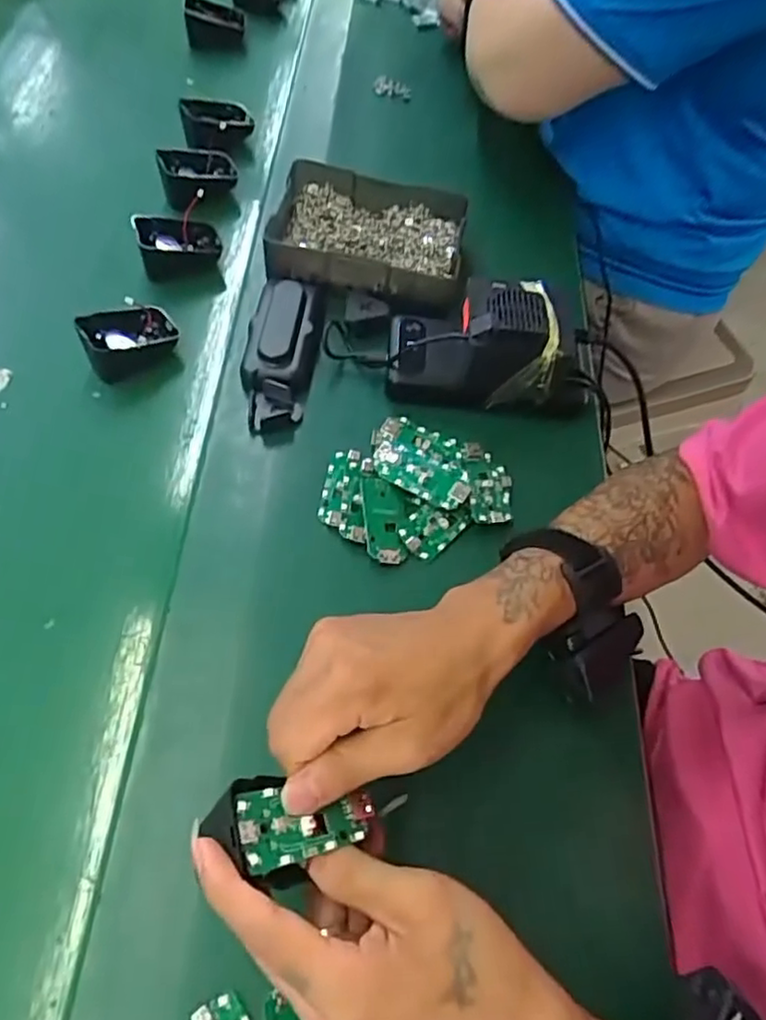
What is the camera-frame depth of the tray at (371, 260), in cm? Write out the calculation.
Opposite edges: (265, 226), (462, 269)
Real size across the view ≈ 17.4 cm
Size in pixels = sqrt((462 - 265)^2 + (269 - 226)^2) = 202 px
Focal length ≈ 660 px
Depth = focal length * real size / size in pixels = 660 * 17.4 / 202 = 56.9 cm
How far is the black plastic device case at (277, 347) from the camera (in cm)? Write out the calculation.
Opposite edges: (293, 280), (260, 434)
Real size across the view ≈ 12.2 cm
Size in pixels = sqrt((293 - 260)^2 + (434 - 280)^2) = 157 px
Depth = focal length * real size / size in pixels = 660 * 12.2 / 157 = 51.3 cm
